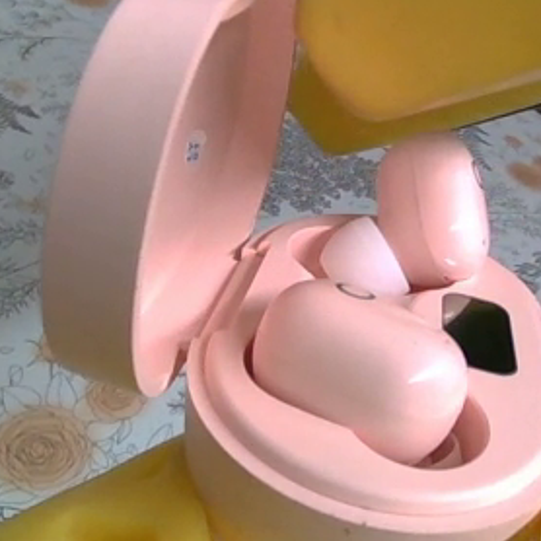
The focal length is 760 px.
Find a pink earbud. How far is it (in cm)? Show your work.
Position in the image: (339, 351)
Endpoints: (265, 311), (457, 415)
Apparent size = √((457 - 265)² + (415 - 311)²) = 218 px
Actual size ≈ 2.0 cm
Depth = focal length · actual size / apparent size = 760 · 2.0 / 218 = 7.0 cm
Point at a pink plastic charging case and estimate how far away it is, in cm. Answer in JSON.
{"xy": [162, 283], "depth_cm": 8.1}
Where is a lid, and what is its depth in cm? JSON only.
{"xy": [187, 14], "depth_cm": 6.3}
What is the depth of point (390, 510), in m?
0.06
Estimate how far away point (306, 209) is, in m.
0.51
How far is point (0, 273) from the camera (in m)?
0.38
